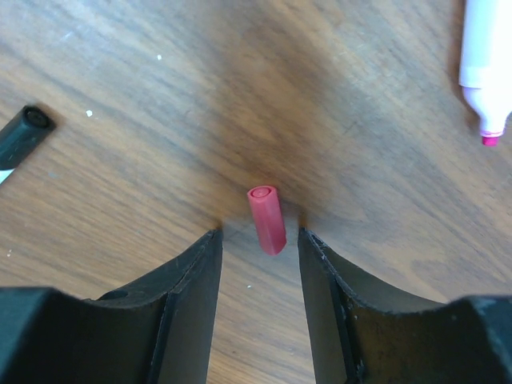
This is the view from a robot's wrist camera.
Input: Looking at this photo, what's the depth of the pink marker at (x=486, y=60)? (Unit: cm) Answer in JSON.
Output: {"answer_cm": 9.8}
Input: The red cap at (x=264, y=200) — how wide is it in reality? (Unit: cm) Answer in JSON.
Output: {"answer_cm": 1.2}
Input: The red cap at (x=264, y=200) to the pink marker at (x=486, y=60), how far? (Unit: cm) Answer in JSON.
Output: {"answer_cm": 8.9}
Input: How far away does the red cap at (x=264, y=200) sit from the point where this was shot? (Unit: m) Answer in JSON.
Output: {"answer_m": 0.131}
